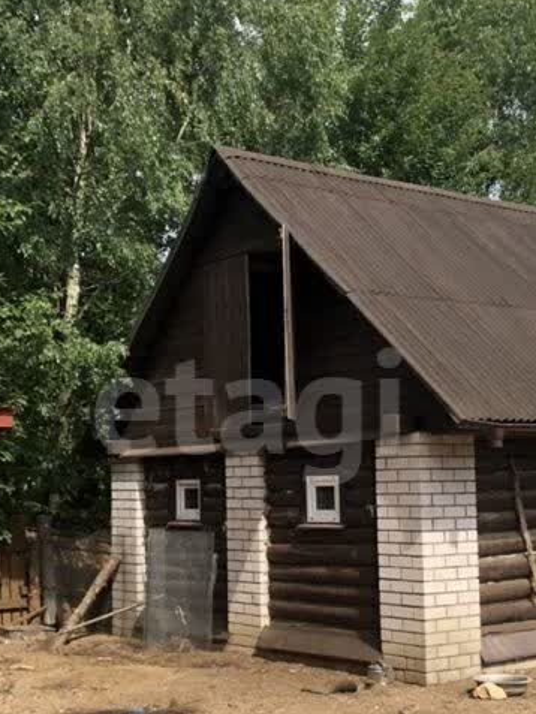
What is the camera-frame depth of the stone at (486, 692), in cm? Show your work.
Edge pixels: (470, 691), (505, 691)
Actual size across the view ≈ 32.0 cm
Size in the image = 505 - 470 = 35 px
Focal length ≈ 1280 px
Depth = focal length × actual size / size in the image = 1280 × 32.0 / 35 = 1170.3 cm
